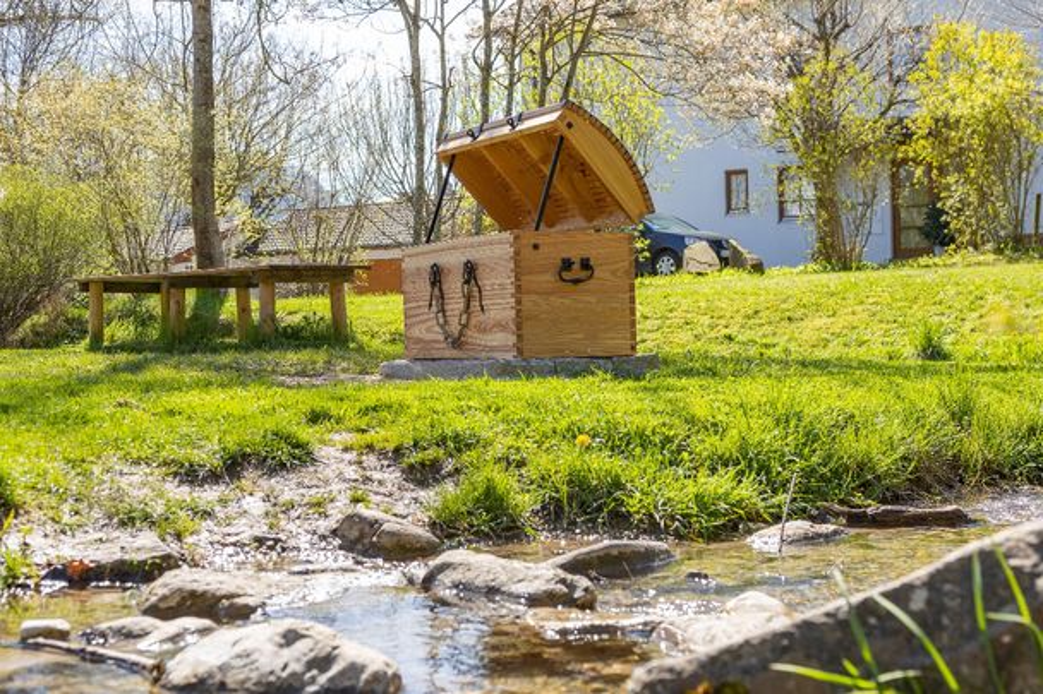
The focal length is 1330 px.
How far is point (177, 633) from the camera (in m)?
4.230
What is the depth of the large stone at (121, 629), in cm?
427.7
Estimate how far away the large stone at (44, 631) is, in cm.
420.3
